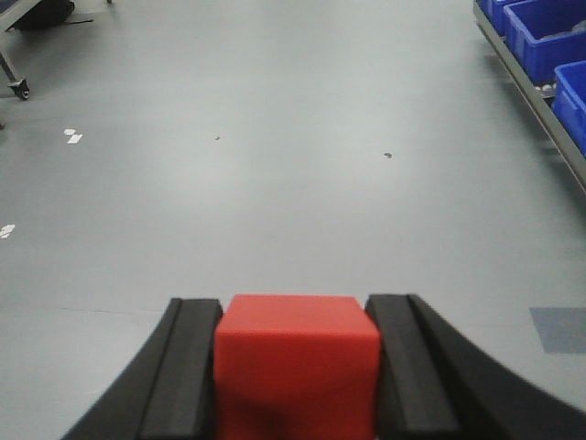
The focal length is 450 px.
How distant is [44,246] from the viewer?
1559mm

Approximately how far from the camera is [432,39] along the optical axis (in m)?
2.384

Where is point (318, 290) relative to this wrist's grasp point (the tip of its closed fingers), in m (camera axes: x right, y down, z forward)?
(0.077, 0.217, 1.182)

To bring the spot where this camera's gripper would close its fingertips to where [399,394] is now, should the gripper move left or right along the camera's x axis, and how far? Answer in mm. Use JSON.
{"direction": "right", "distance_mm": 18}

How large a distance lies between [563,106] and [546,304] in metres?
0.628

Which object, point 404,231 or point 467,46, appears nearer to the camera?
point 404,231

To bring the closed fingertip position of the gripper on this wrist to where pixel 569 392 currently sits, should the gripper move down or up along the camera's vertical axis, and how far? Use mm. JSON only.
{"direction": "down", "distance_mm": 358}

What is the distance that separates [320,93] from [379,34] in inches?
26.90

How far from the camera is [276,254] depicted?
1.419 m

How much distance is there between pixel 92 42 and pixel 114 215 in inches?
69.14

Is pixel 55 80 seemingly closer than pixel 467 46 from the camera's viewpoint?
No

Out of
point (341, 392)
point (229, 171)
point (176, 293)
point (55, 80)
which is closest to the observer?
point (341, 392)

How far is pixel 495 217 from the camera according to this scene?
56.24 inches

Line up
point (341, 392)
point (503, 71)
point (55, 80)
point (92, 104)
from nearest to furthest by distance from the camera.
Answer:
point (341, 392) < point (503, 71) < point (92, 104) < point (55, 80)

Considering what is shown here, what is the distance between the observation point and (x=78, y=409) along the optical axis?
111.0cm

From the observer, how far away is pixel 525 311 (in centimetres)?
105.0

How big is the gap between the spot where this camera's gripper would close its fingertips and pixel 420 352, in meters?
0.042

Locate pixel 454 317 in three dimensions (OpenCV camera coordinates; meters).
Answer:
(0.379, 0.263, 1.057)

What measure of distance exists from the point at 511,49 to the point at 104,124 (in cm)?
175.7

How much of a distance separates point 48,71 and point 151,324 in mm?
2033

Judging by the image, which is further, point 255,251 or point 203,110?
point 203,110

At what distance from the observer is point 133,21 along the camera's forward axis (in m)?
3.089

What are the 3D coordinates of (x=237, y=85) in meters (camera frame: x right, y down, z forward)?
(-0.269, -0.592, 2.265)

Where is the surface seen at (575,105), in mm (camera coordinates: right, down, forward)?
(720, -250, 1156)

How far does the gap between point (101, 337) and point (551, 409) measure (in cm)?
133.9

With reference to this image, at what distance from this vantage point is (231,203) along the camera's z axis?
162.3cm

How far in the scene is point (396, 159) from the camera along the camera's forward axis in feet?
5.557
